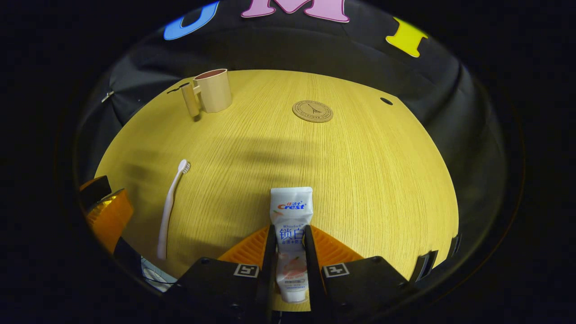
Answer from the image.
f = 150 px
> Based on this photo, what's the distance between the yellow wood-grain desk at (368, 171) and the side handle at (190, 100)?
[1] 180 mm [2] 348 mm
[2] 348 mm
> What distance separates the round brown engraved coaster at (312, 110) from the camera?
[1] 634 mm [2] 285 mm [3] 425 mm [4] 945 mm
[2] 285 mm
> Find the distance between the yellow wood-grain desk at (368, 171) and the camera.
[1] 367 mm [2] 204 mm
[2] 204 mm
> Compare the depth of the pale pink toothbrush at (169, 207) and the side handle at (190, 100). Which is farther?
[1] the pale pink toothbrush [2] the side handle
[2] the side handle
